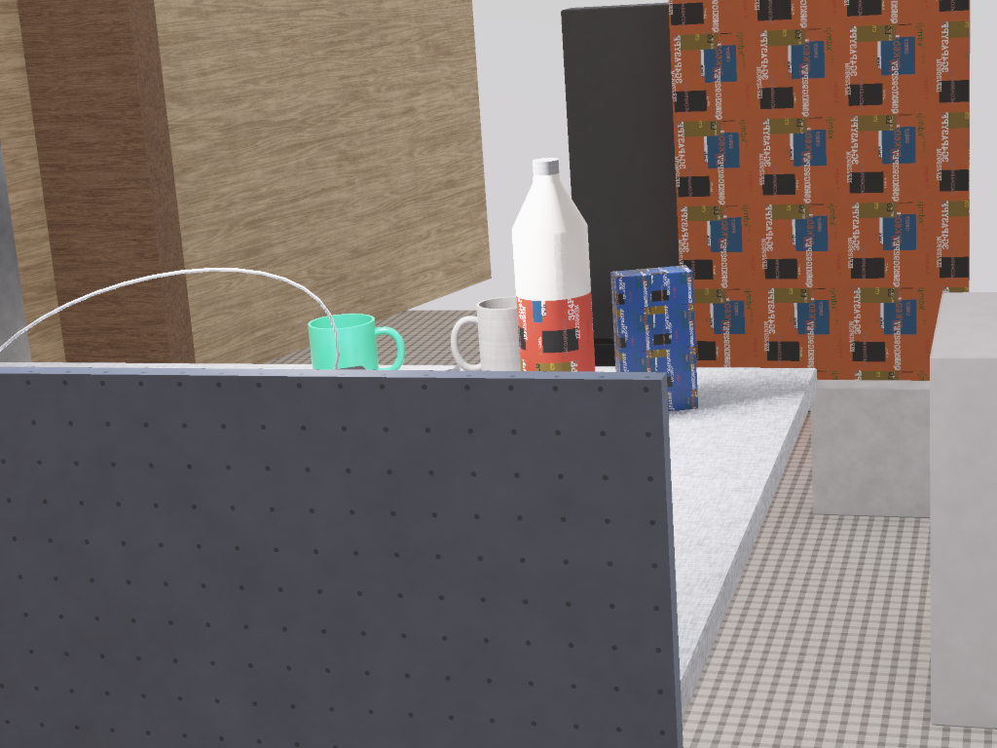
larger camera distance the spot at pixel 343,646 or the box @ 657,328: The box @ 657,328
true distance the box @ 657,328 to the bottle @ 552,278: 15 cm
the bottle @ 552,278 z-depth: 195 cm
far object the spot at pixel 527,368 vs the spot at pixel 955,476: The spot at pixel 955,476
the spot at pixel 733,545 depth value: 159 cm
